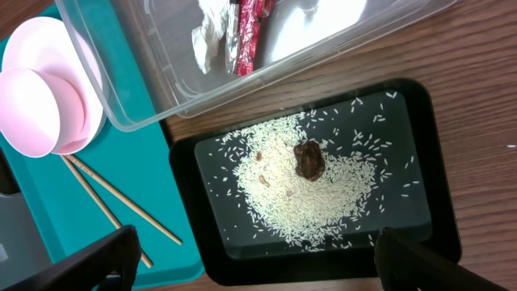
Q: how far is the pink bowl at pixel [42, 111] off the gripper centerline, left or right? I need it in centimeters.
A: 31cm left
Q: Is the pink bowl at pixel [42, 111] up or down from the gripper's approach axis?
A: Down
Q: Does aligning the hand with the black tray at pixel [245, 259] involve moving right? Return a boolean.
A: False
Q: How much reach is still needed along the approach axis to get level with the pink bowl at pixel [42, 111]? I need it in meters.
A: ~0.28m
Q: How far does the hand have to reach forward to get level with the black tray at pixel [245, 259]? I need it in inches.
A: ~7in
